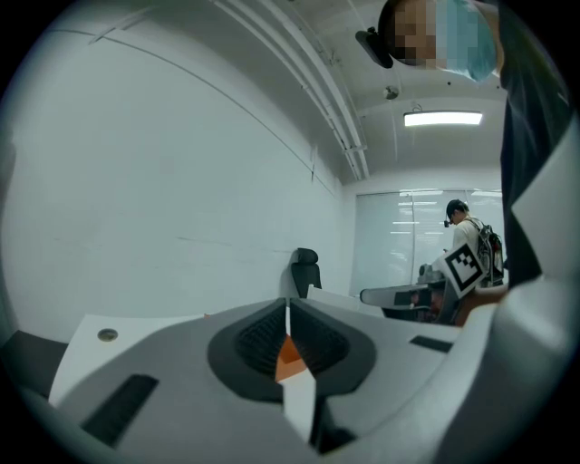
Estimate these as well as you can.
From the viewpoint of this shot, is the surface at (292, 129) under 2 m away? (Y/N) Y.
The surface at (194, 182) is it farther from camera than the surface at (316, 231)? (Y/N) N.
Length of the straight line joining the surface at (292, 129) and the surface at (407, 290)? 1.75 m.
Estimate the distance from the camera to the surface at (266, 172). 1.08 m.
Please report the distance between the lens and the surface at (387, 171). 2.29 m.
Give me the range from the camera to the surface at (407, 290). 0.14 m.
